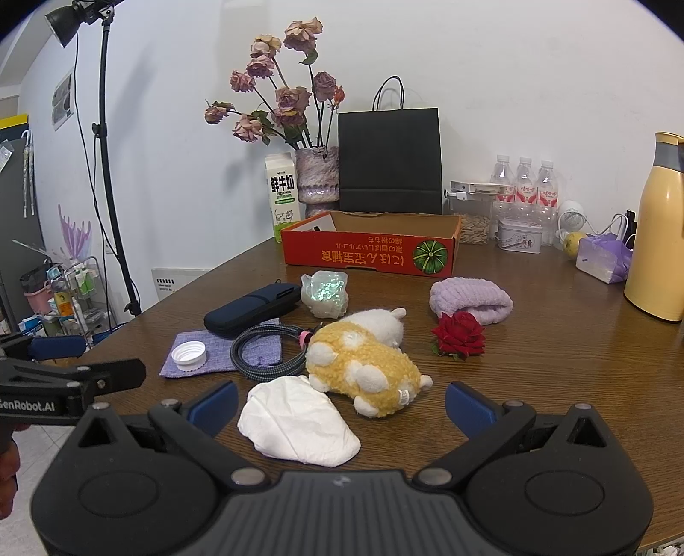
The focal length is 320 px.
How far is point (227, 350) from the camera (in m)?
0.349
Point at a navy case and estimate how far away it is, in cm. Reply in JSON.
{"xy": [252, 306], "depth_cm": 39.1}
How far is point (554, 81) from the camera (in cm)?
52.6
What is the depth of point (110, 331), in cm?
138.3
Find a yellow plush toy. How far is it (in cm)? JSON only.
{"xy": [364, 364], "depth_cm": 24.0}
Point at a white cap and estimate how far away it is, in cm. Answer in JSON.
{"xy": [188, 355], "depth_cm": 31.6}
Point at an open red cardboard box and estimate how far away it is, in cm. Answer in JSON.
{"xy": [372, 252], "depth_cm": 54.3}
